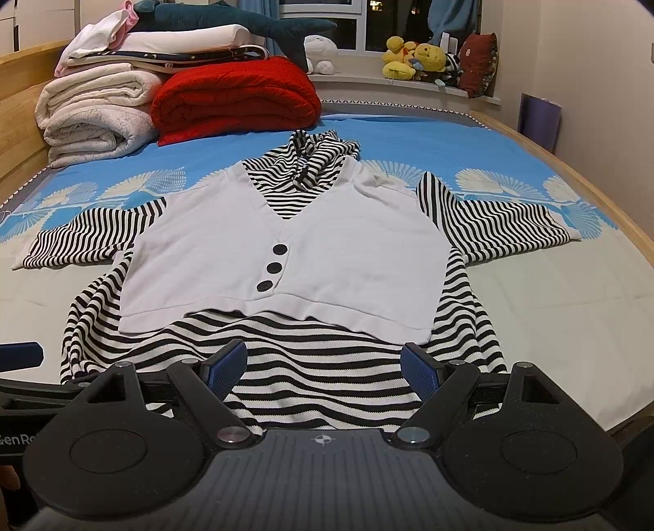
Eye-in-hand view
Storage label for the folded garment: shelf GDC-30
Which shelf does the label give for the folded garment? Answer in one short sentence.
The label gives shelf GDC-30.
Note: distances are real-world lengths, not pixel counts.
So how far is point (91,179) from point (297,314)? Roughly is fine.
Looks like 34 inches.
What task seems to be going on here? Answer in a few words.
Folding a shirt on a bed
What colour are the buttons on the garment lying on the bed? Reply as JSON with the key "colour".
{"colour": "black"}
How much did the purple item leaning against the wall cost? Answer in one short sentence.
I can't tell its price from the photo.
